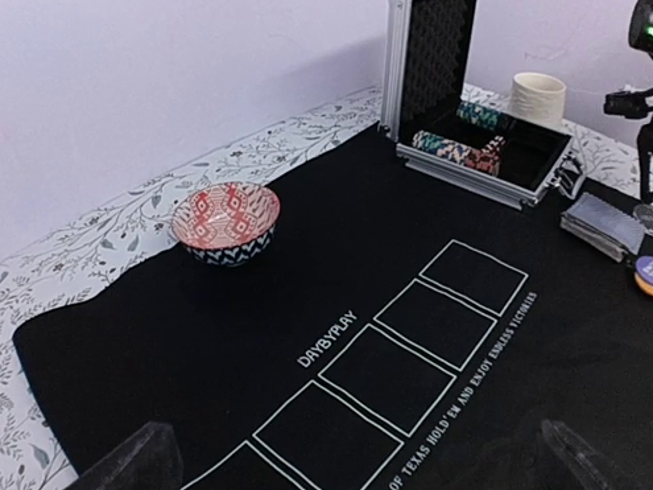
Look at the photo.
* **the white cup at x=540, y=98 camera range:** 24.5 in.
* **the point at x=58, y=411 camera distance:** 13.1 in.
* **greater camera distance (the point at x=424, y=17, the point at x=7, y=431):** The point at x=424, y=17.
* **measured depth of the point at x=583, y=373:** 13.6 in.
